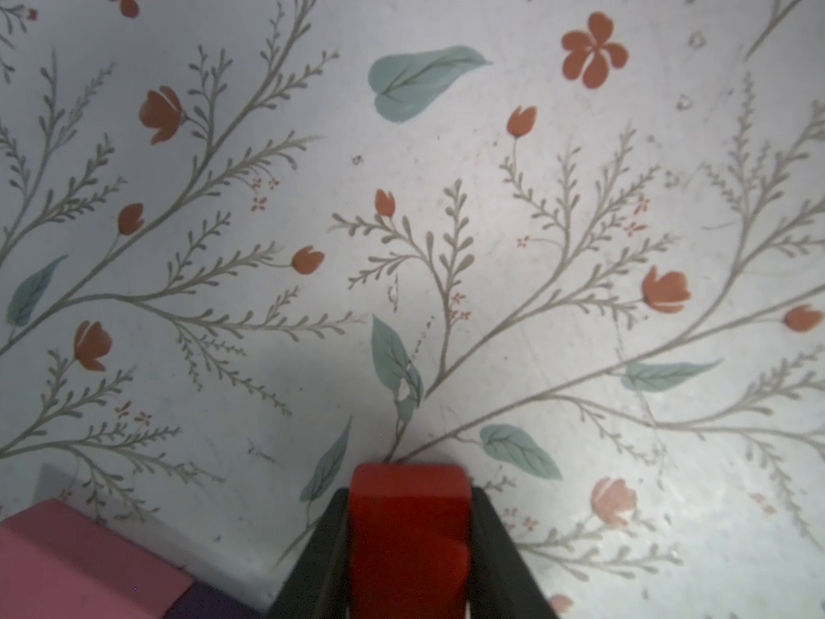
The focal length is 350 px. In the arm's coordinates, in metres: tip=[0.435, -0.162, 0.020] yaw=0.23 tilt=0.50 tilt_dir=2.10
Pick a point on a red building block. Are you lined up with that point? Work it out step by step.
Red building block: pixel (409, 535)
Going straight down, the gripper lands at: (405, 505)
Offset right in the image ≈ 0.002 m
Offset up in the image ≈ 0.001 m
Image right, in the arm's axes = (cos(yaw), sin(yaw)) = (cos(0.23), sin(0.23)) = (0.974, 0.228)
Image up, in the arm's axes = (-sin(yaw), cos(yaw)) = (-0.228, 0.974)
Move = offset right × image right + offset up × image up = 0.002 × (0.974, 0.228) + 0.001 × (-0.228, 0.974) = (0.002, 0.001) m
Target = tip + move = (0.435, -0.162) + (0.002, 0.001) = (0.437, -0.161) m
Length of the move = √(0.002² + 0.001²) = 0.002 m
Lined up (within 0.02 m)? 0.002 < 0.02, so yes
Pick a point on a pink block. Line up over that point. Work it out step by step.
Pink block: pixel (71, 557)
Going straight down, the gripper lands at: (405, 505)
Offset right in the image ≈ -0.101 m
Offset up in the image ≈ -0.018 m
Image right, in the arm's axes = (cos(yaw), sin(yaw)) = (cos(0.23), sin(0.23)) = (0.974, 0.228)
Image up, in the arm's axes = (-sin(yaw), cos(yaw)) = (-0.228, 0.974)
Move = offset right × image right + offset up × image up = -0.101 × (0.974, 0.228) + (-0.018) × (-0.228, 0.974) = (-0.094, -0.041) m
Target = tip + move = (0.435, -0.162) + (-0.094, -0.041) = (0.341, -0.203) m
Length of the move = √((-0.094)² + (-0.041)²) = 0.103 m
Lined up before the move (within 0.02 m)? 0.103 ≥ 0.02, so no
